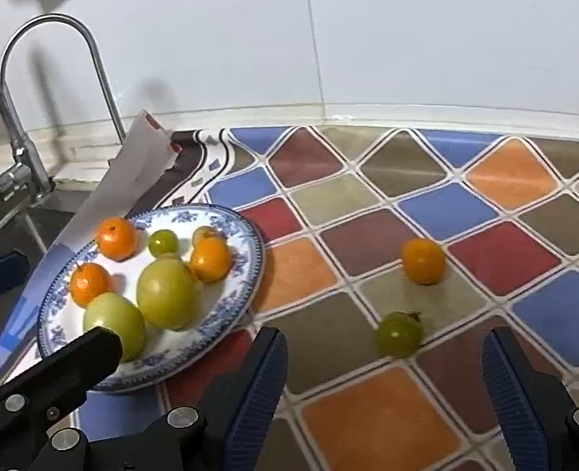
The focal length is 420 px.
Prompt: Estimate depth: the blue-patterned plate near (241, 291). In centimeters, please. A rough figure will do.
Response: The camera is separated from the blue-patterned plate near (241, 291) by 31cm.

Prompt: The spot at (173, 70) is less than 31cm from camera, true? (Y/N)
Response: N

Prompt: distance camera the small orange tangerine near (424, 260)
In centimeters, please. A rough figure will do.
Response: Measured from the camera, the small orange tangerine near (424, 260) is 28cm away.

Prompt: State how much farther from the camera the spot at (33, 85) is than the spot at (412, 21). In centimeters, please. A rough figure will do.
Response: The additional distance from the camera to the spot at (33, 85), beyond the spot at (412, 21), is 28cm.

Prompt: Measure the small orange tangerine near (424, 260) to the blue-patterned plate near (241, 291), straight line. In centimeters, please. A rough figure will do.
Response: The blue-patterned plate near (241, 291) lies at a distance from the small orange tangerine near (424, 260) of about 13cm.

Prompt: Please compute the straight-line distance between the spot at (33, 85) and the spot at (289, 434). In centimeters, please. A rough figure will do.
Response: The distance from the spot at (33, 85) to the spot at (289, 434) is 72cm.

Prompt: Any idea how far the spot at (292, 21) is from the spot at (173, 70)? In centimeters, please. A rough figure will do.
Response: The direct distance between the spot at (292, 21) and the spot at (173, 70) works out to 18cm.

